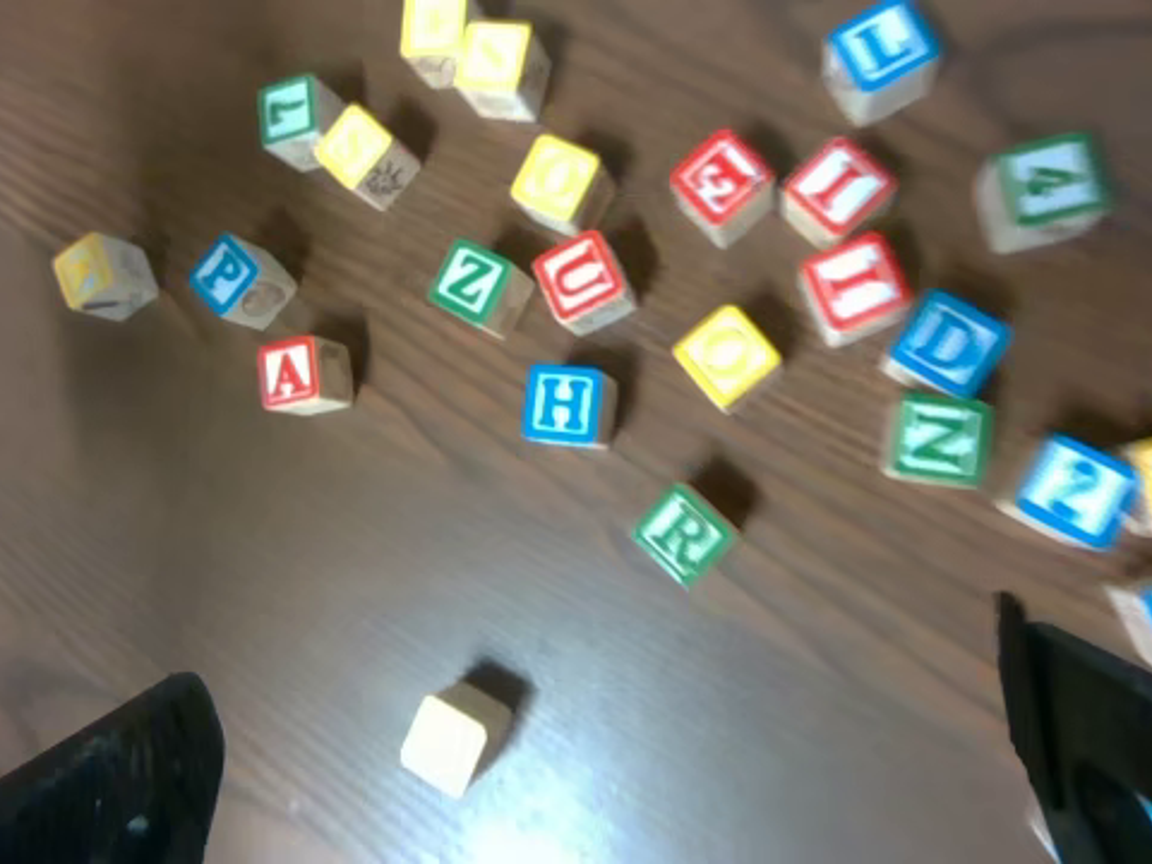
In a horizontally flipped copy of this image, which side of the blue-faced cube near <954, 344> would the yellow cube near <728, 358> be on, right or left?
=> Right.
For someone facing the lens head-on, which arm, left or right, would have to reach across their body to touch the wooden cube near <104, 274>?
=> Left.
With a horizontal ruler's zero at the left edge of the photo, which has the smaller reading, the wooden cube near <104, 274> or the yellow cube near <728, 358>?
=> The wooden cube.
